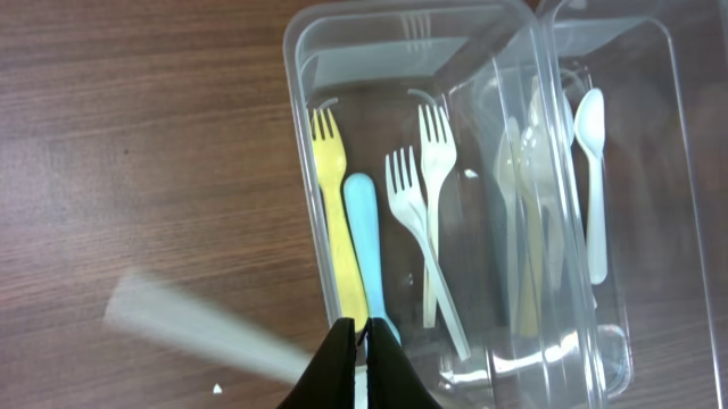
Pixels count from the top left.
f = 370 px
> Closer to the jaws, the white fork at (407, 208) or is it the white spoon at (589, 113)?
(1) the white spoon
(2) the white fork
2
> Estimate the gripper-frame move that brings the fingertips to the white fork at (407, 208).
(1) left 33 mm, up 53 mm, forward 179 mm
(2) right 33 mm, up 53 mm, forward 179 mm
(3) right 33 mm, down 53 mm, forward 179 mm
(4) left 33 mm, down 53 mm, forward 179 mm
3
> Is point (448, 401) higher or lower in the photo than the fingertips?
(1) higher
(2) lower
2
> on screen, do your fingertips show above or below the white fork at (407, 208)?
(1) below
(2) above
1
